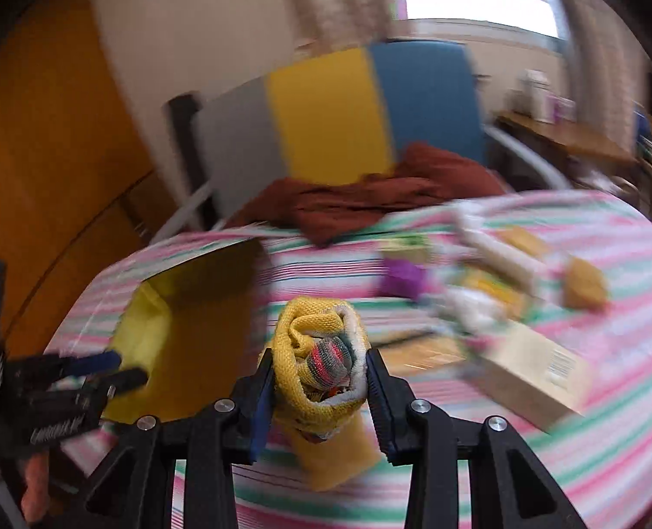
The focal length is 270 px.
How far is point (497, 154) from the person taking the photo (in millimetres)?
989

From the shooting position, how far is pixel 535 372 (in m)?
0.143

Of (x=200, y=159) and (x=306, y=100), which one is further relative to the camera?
(x=200, y=159)

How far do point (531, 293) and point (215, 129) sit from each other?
115.1cm

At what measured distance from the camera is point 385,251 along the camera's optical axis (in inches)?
13.07

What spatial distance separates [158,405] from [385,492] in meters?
0.293

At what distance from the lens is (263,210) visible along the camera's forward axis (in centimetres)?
51.0

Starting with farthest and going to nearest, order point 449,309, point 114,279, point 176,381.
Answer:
point 114,279
point 176,381
point 449,309

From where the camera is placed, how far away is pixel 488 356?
0.557ft

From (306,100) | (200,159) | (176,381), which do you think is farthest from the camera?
(200,159)

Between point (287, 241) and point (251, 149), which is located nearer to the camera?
point (287, 241)

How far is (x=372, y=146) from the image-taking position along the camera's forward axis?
0.858m

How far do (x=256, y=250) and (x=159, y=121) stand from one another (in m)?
1.358

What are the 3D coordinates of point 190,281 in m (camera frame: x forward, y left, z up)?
(0.424, 0.238, -0.027)

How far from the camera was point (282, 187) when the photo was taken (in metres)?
0.483

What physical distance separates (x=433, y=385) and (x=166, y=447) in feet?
0.735

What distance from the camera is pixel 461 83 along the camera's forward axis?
0.686 m

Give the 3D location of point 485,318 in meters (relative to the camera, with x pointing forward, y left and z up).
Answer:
(0.229, -0.162, -0.051)

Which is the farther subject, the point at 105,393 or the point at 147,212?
the point at 147,212

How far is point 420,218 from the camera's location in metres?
0.398

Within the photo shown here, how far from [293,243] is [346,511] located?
386 millimetres

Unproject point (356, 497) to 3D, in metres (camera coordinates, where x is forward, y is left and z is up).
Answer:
(0.149, -0.026, -0.183)

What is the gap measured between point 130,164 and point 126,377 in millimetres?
1466
